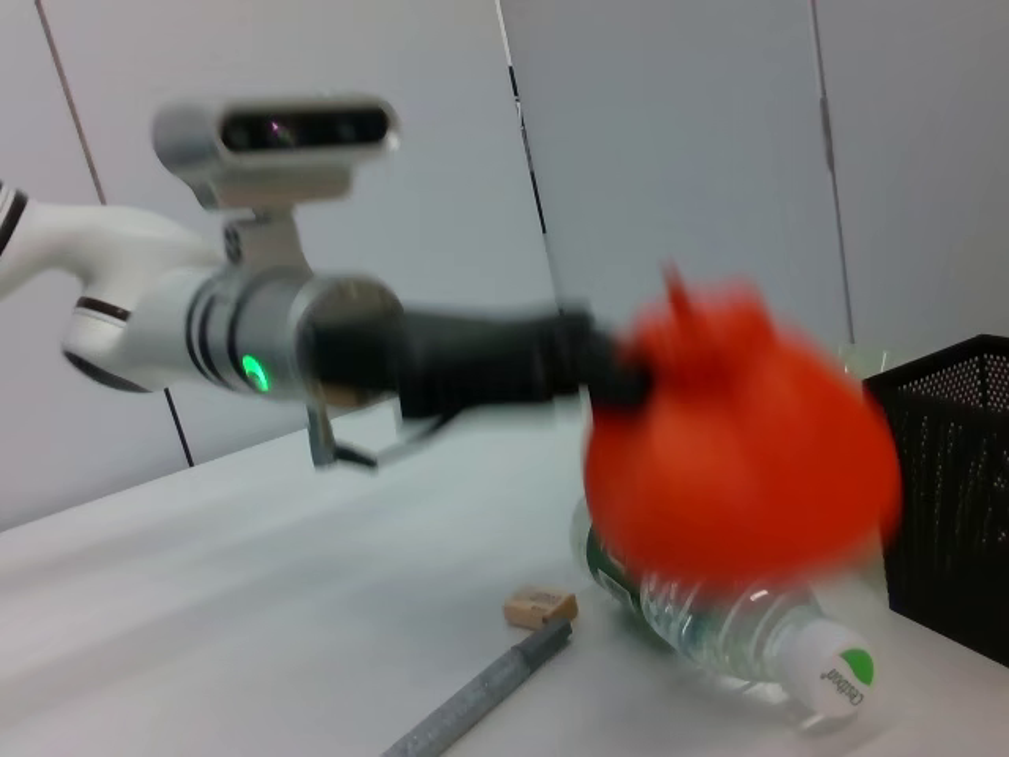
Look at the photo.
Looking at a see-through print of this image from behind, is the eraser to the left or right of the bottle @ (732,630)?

Right

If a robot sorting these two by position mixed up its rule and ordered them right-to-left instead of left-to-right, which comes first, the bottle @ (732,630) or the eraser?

The bottle

